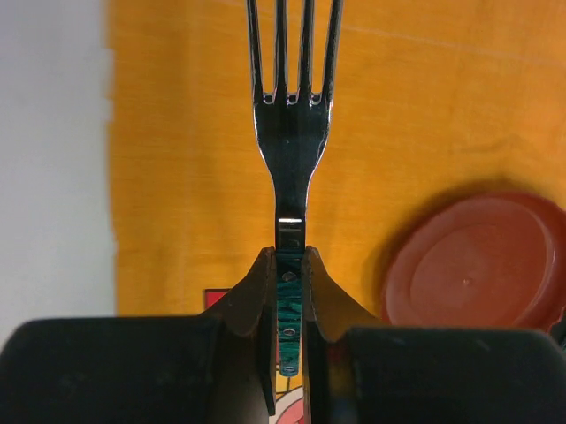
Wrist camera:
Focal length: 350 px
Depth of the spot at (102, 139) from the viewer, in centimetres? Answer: about 21.4 centimetres
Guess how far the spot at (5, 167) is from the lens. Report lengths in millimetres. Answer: about 211 millimetres
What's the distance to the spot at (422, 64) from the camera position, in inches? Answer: about 9.0 inches
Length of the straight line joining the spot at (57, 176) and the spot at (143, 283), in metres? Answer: about 0.091 metres
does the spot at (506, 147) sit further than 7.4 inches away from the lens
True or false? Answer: true
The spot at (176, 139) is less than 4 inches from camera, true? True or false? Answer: false
